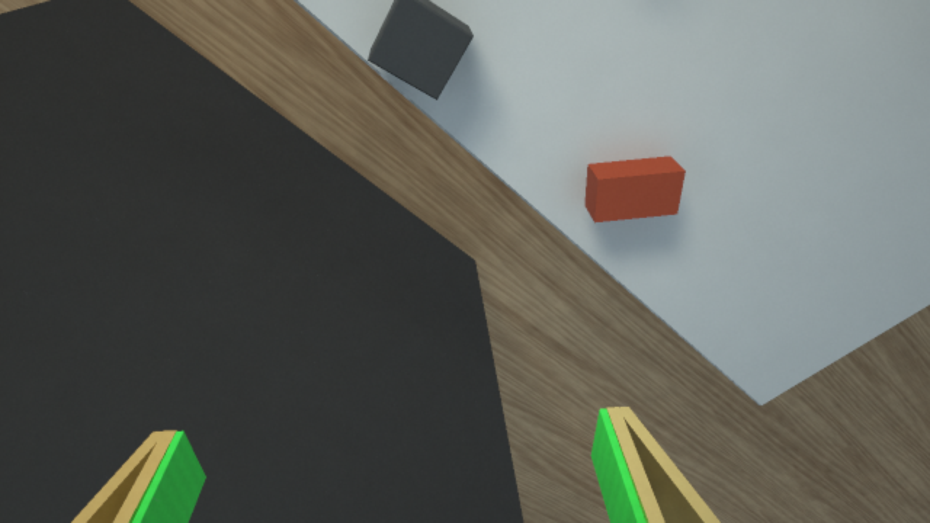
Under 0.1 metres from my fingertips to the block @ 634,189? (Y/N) N.
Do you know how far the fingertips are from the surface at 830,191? The gap between the jaw tips and the surface at 830,191 is about 42.3 centimetres.
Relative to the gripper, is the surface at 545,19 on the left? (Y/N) N.
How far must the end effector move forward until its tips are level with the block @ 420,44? Counting only the direction the gripper points, the block @ 420,44 is ahead of the jaw tips by 24.0 centimetres.
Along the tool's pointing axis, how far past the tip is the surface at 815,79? For the fingertips to be even with the surface at 815,79, the arm must advance 28.0 centimetres.
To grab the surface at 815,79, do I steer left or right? The surface at 815,79 is positioned to the gripper's right.
